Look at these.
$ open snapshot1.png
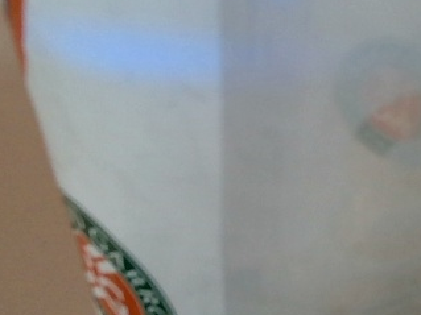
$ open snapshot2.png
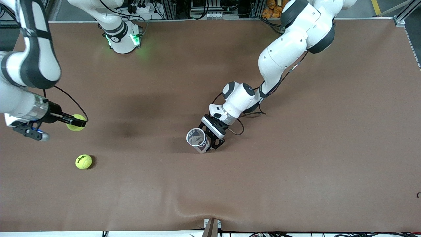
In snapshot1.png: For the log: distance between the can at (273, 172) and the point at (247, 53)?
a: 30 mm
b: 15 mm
b: 15 mm
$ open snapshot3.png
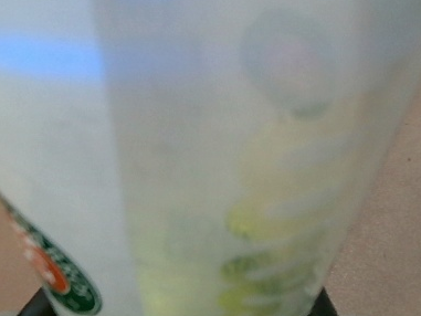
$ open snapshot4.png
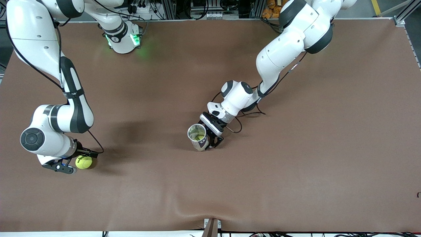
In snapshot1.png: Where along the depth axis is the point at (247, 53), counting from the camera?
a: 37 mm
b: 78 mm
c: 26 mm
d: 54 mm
d: 54 mm
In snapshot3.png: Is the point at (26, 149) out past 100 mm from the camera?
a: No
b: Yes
a: No
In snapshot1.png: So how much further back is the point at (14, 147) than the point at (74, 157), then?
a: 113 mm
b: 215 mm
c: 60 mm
b: 215 mm
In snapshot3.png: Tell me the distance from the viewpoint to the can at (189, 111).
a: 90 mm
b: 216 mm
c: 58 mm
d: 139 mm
c: 58 mm
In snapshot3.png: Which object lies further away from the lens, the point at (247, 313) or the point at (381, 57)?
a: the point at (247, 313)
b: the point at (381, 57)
a: the point at (247, 313)
